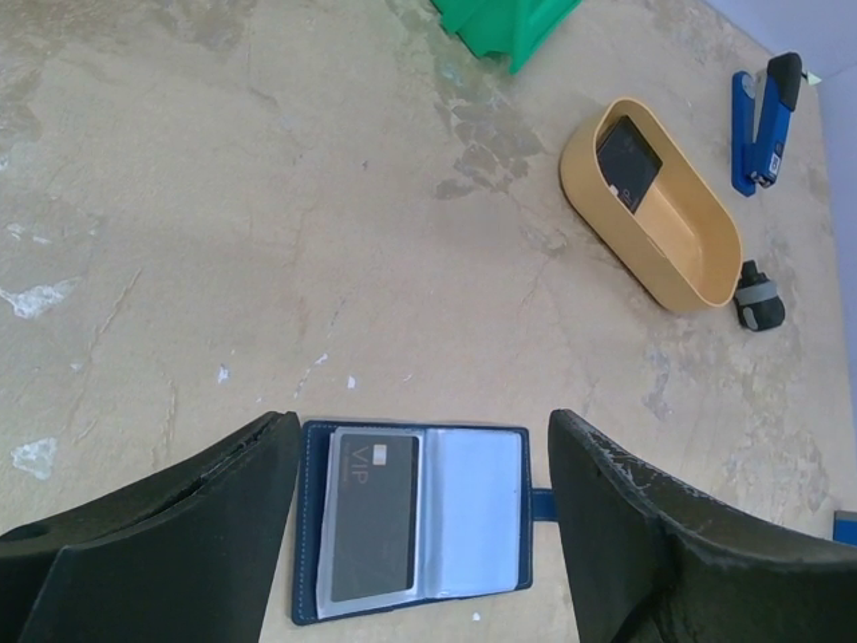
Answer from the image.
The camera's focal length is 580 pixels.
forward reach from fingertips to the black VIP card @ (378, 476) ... 7.3 centimetres
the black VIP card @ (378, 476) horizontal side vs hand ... left
